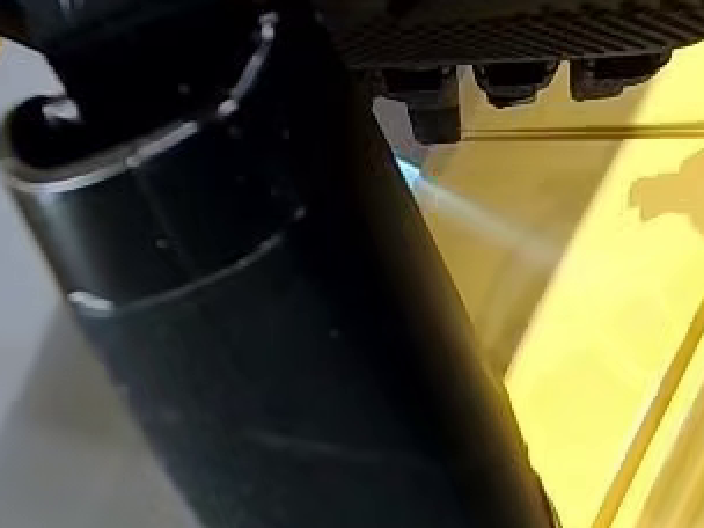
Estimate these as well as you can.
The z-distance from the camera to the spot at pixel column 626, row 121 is 30.7 centimeters.
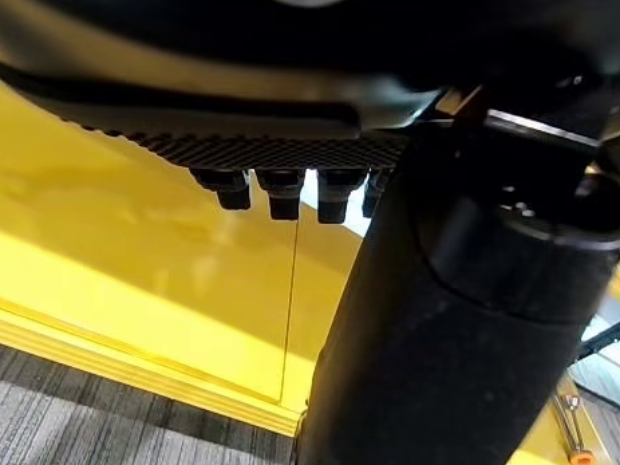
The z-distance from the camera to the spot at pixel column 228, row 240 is 57.3 centimeters.
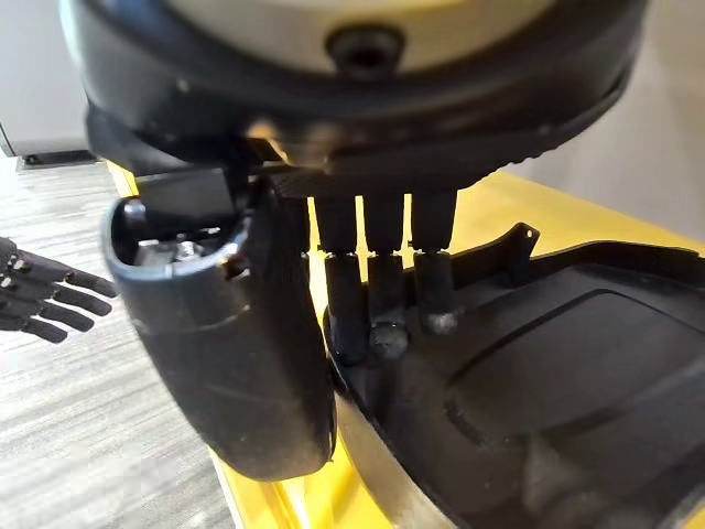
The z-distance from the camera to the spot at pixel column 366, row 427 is 9.2 centimeters.
